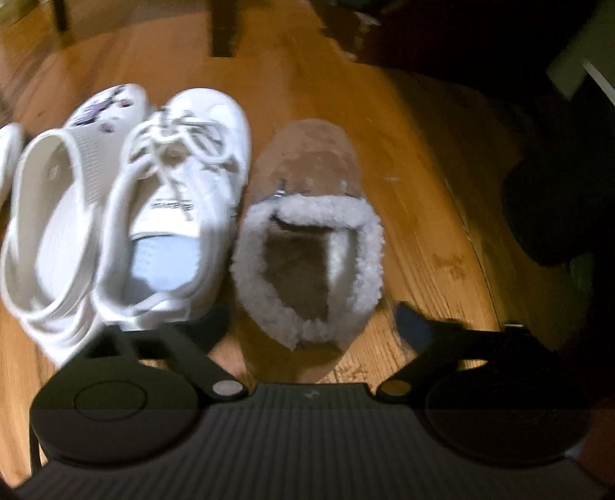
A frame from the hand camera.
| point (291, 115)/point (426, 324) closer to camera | Point (426, 324) |
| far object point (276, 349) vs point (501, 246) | Point (501, 246) |
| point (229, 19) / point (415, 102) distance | 308 millimetres |
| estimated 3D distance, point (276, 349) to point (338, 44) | 486 millimetres |
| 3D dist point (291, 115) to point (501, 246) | 307 millimetres |
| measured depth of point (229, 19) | 297 millimetres |
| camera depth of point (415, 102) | 390 millimetres |
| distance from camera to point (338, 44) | 413 millimetres |
